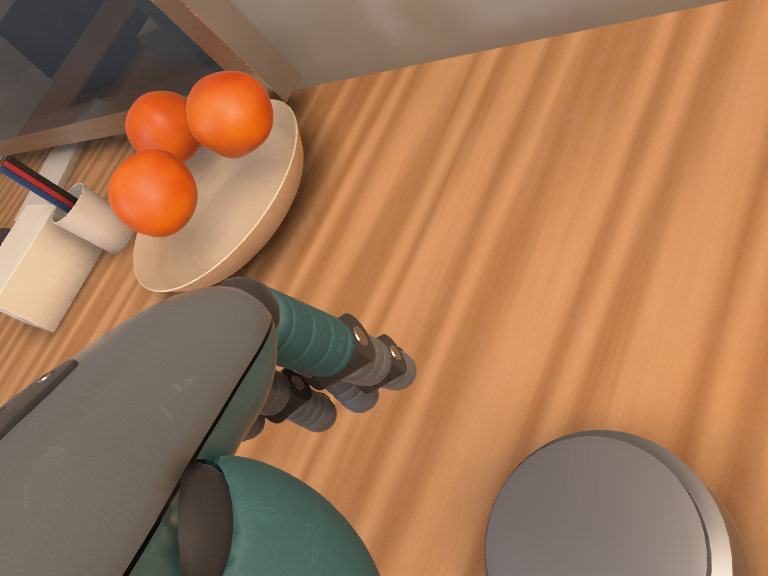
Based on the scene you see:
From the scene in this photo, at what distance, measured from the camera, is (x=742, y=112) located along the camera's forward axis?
43.5 cm

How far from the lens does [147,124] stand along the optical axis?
28.03 inches

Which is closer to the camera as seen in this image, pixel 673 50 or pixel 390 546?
pixel 390 546

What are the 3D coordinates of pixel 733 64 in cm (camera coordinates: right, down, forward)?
(24.7, -15.8, 45.9)

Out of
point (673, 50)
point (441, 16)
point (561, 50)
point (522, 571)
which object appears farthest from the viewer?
point (441, 16)

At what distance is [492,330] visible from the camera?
0.470 m

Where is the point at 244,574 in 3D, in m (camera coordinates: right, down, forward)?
(-0.019, 0.040, 0.091)

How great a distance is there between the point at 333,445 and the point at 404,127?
32.9cm

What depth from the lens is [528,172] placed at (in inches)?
20.69

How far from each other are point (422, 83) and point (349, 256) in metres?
0.210

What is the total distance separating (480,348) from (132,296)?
0.538 metres

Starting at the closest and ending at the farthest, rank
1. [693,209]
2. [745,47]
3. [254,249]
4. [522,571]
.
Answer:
[522,571]
[693,209]
[745,47]
[254,249]

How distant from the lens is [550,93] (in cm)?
55.6

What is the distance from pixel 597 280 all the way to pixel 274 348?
351 millimetres

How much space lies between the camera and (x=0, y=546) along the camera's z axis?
71 millimetres

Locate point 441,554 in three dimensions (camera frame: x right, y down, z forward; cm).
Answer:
(3.6, 16.7, 40.8)

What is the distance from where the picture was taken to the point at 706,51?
1.569ft

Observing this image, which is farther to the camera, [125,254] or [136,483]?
[125,254]

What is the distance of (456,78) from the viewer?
64.7cm

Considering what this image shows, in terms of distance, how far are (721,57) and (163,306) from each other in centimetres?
47.7

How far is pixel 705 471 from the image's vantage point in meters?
0.343

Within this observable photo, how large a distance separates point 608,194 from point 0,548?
0.456m

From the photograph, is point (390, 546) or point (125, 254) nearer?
point (390, 546)
